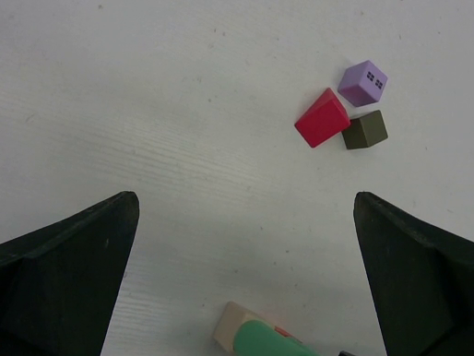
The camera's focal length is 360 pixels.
Is the gripper currently to the right of the purple cube, so that it must move left?

Nope.

How big is the gap between the gripper tips and the tan block seen at 236,315?

~14.8 centimeters.

Measured only along the gripper's pointing direction, how far away from the fingertips is the red block seen at 325,118?

~15.5 centimeters.

